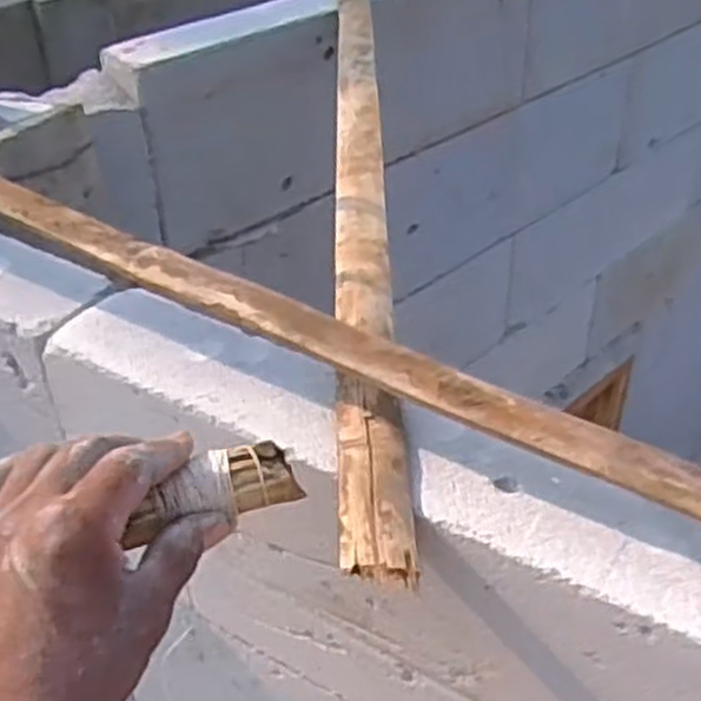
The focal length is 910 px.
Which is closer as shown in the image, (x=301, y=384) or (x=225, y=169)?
(x=301, y=384)

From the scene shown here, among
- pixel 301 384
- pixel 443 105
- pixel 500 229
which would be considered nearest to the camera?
pixel 301 384

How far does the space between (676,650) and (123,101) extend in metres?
0.714

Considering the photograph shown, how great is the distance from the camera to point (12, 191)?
0.583 m

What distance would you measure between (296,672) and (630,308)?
1641mm

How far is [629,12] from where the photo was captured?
4.897 ft

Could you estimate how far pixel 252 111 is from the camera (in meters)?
0.983

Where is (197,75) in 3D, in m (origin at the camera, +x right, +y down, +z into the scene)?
(-0.151, -0.270, 0.923)

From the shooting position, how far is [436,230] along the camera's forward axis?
1342mm

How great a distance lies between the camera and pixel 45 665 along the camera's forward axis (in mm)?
313

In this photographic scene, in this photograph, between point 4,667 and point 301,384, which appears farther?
point 301,384

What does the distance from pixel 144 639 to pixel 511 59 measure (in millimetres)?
1109

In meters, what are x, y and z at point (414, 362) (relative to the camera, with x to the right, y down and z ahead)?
(0.032, 0.006, 0.461)

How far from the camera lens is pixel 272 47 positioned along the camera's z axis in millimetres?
970

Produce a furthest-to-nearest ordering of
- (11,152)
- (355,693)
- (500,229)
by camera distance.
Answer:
(500,229), (11,152), (355,693)

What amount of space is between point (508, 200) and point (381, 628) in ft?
3.289

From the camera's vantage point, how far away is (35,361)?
0.589 meters

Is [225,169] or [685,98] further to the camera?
[685,98]

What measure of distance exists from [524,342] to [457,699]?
47.86 inches

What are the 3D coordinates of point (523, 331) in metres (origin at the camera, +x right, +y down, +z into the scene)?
(0.315, -0.034, 1.651)

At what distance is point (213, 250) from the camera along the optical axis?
1.036m

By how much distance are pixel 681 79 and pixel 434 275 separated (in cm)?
74.3

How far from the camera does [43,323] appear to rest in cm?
58.4
